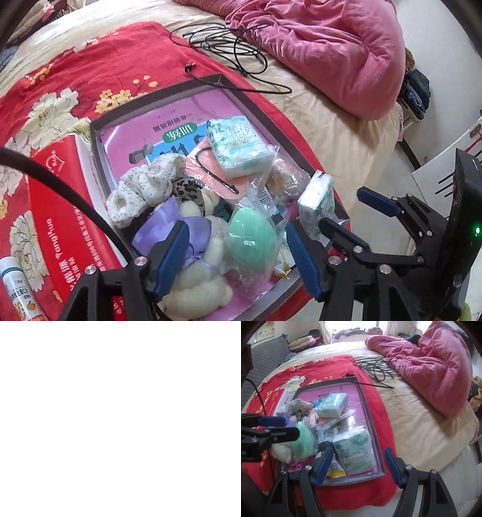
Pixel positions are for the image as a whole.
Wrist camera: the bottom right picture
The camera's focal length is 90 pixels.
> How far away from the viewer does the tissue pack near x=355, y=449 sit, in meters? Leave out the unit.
0.131
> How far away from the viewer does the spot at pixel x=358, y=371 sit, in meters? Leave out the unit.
0.384
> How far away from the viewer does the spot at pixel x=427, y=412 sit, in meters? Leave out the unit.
0.258
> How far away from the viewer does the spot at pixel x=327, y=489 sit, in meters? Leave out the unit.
0.140
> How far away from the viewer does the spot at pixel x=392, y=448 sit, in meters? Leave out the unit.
0.186
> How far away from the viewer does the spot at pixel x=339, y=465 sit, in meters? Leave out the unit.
0.146
